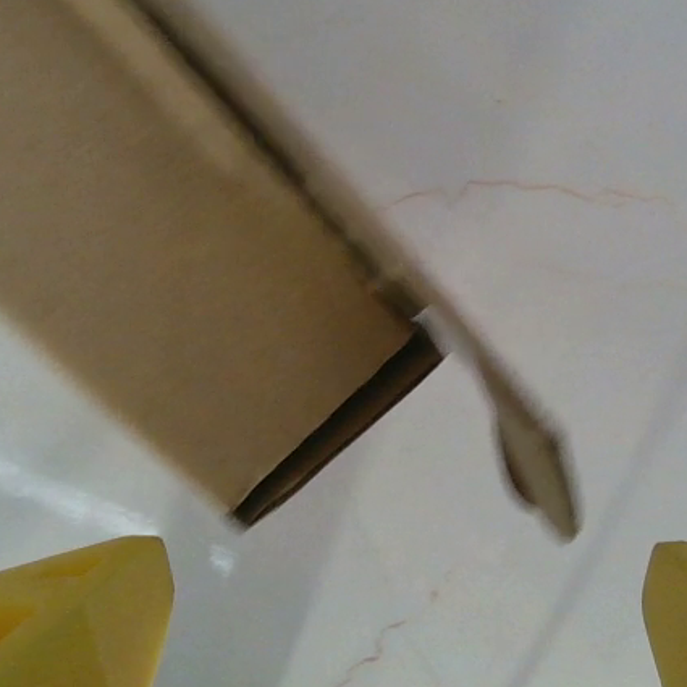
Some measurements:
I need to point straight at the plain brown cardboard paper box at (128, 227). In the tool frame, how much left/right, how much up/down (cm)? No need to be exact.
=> left: 5cm, then up: 4cm
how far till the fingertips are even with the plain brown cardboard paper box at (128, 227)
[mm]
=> about 35mm
